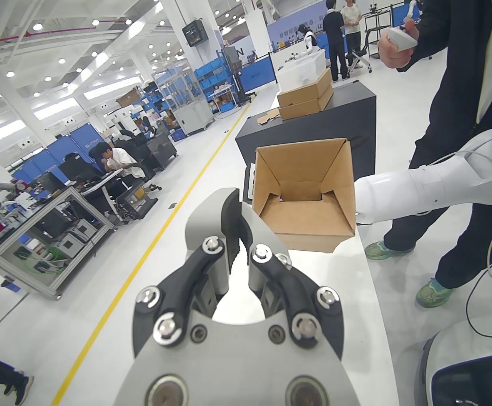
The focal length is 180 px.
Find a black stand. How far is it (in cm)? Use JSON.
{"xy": [307, 126], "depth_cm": 94.0}
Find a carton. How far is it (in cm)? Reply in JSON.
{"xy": [304, 192], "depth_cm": 17.3}
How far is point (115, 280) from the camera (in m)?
1.963
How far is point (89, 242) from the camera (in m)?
2.534
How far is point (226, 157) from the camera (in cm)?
322.9
